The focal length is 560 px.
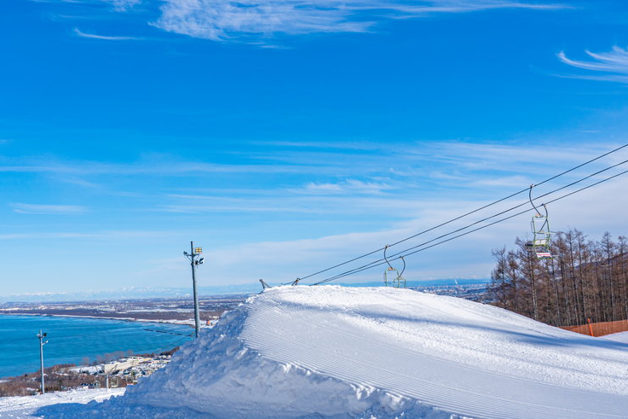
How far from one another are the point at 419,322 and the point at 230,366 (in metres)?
4.97

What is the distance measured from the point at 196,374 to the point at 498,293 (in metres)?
36.8

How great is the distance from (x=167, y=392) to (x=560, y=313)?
38.3 metres

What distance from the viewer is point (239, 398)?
1049cm

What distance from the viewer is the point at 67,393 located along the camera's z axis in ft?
60.1

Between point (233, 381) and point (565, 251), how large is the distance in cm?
3998

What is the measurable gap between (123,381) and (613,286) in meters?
38.9

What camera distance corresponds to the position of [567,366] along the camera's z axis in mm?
10647

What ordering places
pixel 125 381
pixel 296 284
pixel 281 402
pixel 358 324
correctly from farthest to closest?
1. pixel 125 381
2. pixel 296 284
3. pixel 358 324
4. pixel 281 402

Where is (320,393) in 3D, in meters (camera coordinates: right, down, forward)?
(0.10, 3.23, 9.64)

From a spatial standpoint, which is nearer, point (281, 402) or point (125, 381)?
point (281, 402)

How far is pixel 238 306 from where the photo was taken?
1432 centimetres

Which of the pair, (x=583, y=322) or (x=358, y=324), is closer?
(x=358, y=324)

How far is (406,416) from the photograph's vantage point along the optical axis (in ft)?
28.2

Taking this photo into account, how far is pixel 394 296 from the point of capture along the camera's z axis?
55.5 ft

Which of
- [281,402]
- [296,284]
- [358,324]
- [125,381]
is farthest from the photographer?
[125,381]

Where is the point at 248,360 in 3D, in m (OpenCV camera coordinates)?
(-1.31, 2.98, 10.81)

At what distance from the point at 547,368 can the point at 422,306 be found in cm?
574

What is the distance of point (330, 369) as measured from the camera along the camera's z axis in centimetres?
1008

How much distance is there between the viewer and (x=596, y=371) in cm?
1039

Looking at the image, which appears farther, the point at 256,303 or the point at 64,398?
the point at 64,398

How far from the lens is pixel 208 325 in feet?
49.3

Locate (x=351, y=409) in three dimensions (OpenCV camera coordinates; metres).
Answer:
(0.60, 3.34, 9.22)
